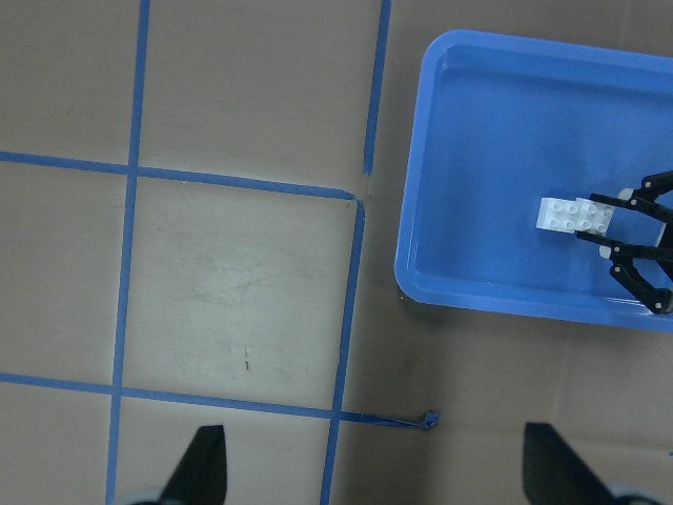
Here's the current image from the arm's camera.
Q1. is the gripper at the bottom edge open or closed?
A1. It's open.

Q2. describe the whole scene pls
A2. A light work surface is marked with a grid of blue lines, and a blue tray sits at the upper right, partly cut off by the frame. Inside the tray, a black claw-like gripper coming from the right edge has its tips at some white studded bricks. Two blurry dark fingers show at the bottom edge, well apart from each other.

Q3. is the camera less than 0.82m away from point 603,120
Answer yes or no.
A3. Yes.

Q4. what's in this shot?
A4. A blue tray with white studded bricks in it on a light surface marked with blue lines, with a black claw-like gripper reaching in from the right.

